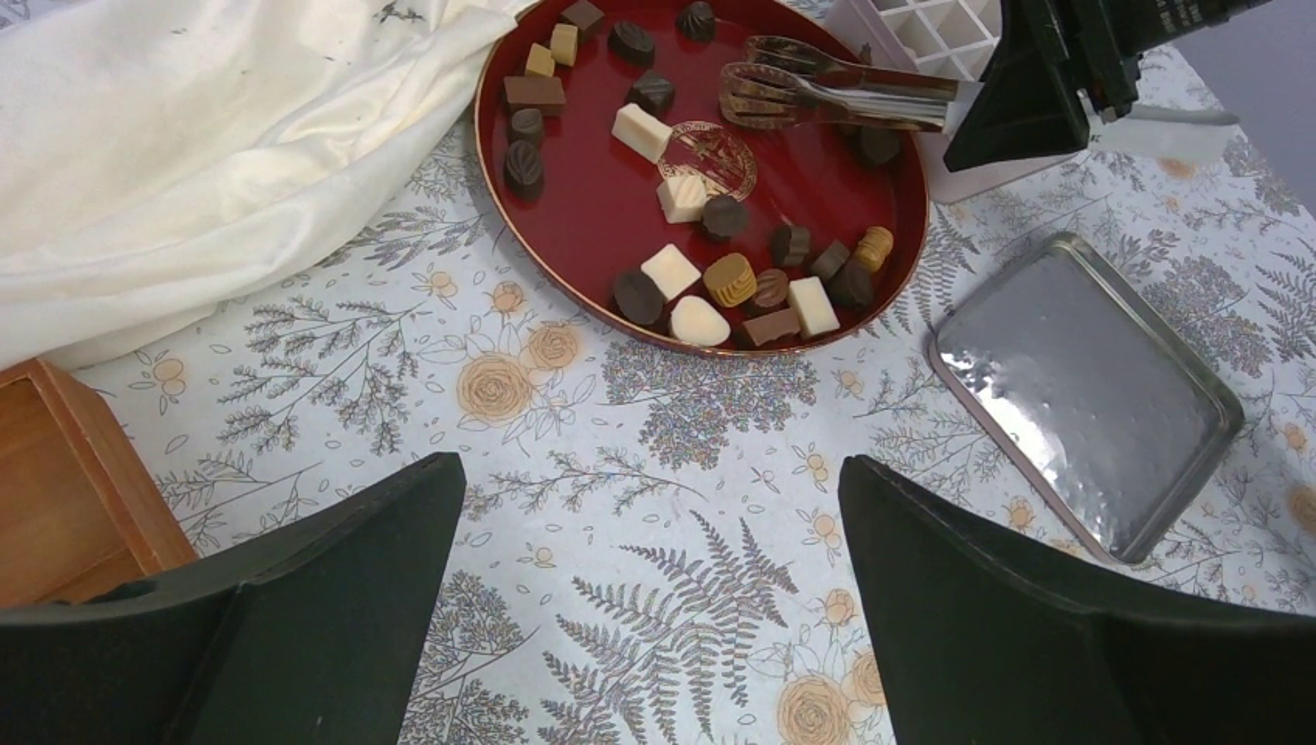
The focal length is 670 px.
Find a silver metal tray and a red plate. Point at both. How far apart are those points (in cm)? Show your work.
Silver metal tray: at (1108, 410), depth ≈ 44.9 cm
Red plate: at (592, 228), depth ≈ 40.6 cm
Difference in the image plane ≈ 36.4 cm
Depth difference = 44.9 - 40.6 = 4.3 cm
Straight-line distance = √(difference in the image plane² + depth difference²) = √(36.4² + 4.3²) = 36.7 cm
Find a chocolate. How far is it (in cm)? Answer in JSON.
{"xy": [627, 39], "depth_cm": 45.3}
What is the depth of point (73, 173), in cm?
31.2
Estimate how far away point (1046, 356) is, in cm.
45.4
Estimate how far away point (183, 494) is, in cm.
30.7
